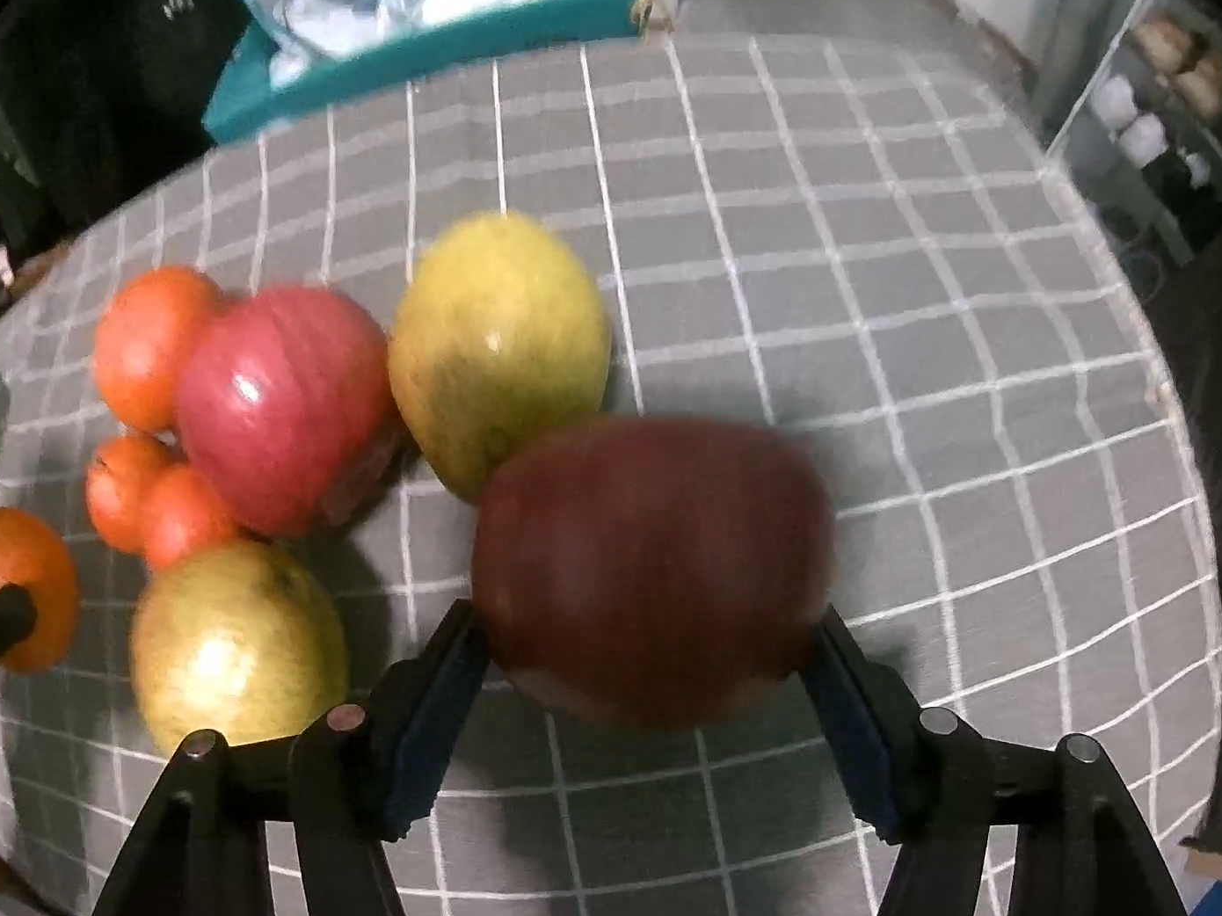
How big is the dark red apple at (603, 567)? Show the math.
True size ≈ 7.1 cm
Opposite edges: (471, 559), (830, 581)
Size in pixels = sqrt((830 - 471)^2 + (581 - 559)^2) = 360 px
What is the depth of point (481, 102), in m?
0.19
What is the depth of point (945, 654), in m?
0.14
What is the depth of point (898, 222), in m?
0.18
